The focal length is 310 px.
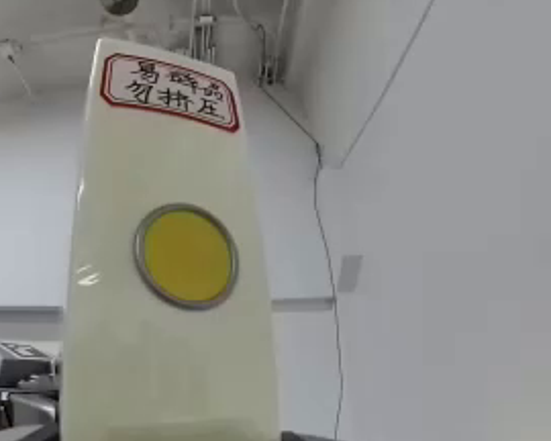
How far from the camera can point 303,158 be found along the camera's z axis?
1836mm

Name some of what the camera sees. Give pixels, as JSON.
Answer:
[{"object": "yellow sticker", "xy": [184, 256]}]

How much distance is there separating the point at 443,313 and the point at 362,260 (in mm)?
510

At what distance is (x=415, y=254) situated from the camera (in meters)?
1.153

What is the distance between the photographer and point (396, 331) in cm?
118.9

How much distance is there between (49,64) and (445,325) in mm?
2392

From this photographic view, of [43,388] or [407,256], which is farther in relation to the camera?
[407,256]

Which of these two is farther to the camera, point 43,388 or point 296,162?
point 296,162

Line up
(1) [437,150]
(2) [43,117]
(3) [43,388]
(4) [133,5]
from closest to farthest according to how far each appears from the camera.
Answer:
(3) [43,388], (1) [437,150], (4) [133,5], (2) [43,117]

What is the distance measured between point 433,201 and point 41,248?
1.674 metres

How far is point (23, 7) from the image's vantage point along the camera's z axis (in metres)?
1.225

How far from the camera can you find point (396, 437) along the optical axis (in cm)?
104.8

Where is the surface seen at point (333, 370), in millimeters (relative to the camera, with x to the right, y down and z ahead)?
(296, 667, 1364)

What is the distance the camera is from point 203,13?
1.636 meters

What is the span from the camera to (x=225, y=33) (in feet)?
5.857

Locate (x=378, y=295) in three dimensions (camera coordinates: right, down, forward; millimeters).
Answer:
(442, 299, 1328)

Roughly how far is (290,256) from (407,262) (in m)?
0.534

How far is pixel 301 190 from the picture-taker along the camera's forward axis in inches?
67.70
